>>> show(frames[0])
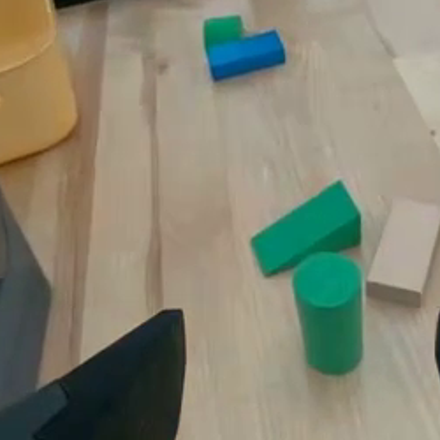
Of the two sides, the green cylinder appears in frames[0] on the right.
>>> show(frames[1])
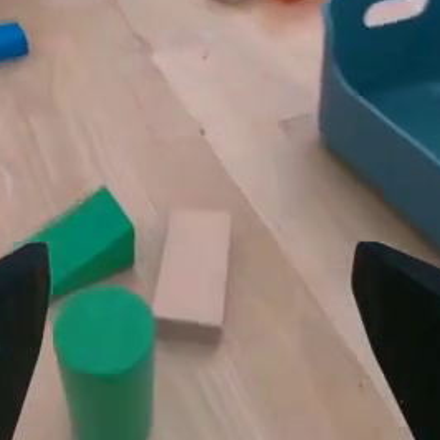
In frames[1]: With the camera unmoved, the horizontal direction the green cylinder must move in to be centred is right.
